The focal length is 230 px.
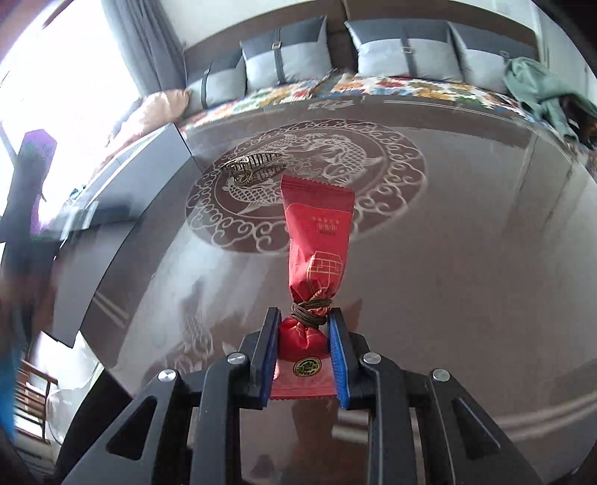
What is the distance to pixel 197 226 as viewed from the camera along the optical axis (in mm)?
283

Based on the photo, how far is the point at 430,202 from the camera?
0.694 ft

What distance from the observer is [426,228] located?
7.65 inches

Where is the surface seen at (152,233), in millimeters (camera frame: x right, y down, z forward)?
(-242, -36, 311)

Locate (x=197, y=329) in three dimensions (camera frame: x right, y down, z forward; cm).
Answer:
(-9.7, 6.7, 18.9)

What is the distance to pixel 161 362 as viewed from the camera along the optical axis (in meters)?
0.17

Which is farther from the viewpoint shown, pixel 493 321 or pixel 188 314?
pixel 188 314

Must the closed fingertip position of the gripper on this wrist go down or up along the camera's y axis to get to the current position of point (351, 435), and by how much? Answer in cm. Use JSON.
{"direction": "down", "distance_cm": 7.9}

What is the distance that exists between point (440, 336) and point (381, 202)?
0.15 m

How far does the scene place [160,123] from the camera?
41.99 inches

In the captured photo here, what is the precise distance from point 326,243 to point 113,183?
0.41m

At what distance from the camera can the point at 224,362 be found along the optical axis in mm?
71

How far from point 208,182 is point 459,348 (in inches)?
15.74

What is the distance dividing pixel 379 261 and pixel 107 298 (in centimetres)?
37.5

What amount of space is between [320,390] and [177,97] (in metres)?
1.80

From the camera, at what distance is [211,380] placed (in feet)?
0.20

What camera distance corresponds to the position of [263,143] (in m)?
0.39

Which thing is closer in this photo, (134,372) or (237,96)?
(134,372)

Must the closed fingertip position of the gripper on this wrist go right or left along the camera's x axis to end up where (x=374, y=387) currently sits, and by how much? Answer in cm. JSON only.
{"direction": "right", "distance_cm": 2.2}

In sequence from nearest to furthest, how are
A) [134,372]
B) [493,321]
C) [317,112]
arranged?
1. [493,321]
2. [134,372]
3. [317,112]

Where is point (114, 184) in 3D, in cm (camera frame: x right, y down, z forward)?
(-33.7, -12.9, 29.3)

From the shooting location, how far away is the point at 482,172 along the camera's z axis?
22.1 cm

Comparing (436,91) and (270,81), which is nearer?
(436,91)

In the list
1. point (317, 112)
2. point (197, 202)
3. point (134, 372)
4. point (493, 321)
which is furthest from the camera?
point (317, 112)

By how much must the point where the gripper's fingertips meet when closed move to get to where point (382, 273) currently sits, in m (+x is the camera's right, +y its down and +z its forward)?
(0.064, -0.023, 0.050)

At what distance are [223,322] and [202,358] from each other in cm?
3.8

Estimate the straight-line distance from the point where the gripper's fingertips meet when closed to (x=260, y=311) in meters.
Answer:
0.07
